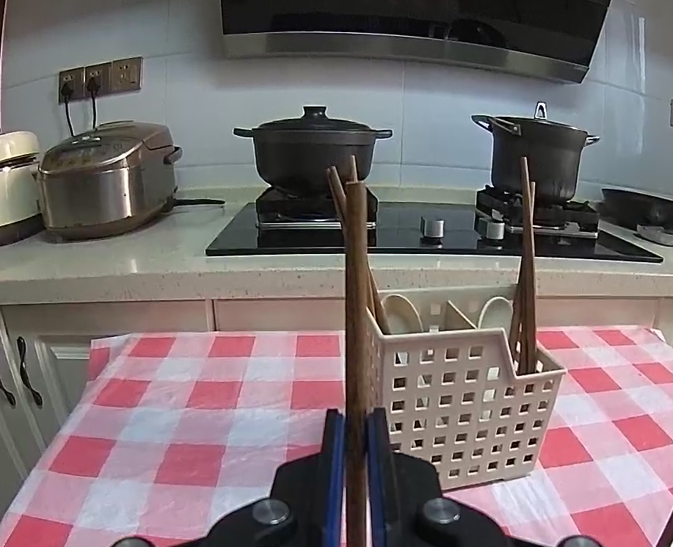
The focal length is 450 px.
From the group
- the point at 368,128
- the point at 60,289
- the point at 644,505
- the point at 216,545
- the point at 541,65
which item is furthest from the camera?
the point at 541,65

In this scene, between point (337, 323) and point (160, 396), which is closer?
point (160, 396)

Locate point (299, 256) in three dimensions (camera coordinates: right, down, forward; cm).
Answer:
(-5.2, -2.4, 63.7)

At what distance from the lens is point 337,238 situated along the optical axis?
724 millimetres

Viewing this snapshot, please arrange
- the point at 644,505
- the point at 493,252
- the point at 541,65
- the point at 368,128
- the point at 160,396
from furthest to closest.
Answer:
the point at 541,65 → the point at 368,128 → the point at 493,252 → the point at 160,396 → the point at 644,505

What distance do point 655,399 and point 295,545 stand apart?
542mm

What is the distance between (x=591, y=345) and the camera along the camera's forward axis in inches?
22.63

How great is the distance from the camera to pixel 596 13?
0.842m

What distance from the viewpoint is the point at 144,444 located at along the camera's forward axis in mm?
379

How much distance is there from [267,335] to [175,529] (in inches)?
13.67

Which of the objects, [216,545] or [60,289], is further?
[60,289]

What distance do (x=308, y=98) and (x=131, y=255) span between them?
0.636 metres

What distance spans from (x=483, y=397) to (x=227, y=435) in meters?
0.239

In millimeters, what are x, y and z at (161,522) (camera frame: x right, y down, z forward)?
(-136, 186, 289)

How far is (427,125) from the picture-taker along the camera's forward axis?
1116mm

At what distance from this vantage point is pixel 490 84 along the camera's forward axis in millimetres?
1085

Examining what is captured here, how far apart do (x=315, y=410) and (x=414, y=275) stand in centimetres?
23.5

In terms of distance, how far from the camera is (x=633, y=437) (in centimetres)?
36.7

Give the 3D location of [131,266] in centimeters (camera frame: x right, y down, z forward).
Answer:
(-29.6, -1.5, 60.7)

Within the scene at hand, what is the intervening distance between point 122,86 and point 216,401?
0.959 metres

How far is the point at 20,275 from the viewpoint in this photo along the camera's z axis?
58.9cm

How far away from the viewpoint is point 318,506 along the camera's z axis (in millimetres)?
75

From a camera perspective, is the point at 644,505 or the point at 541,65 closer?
the point at 644,505
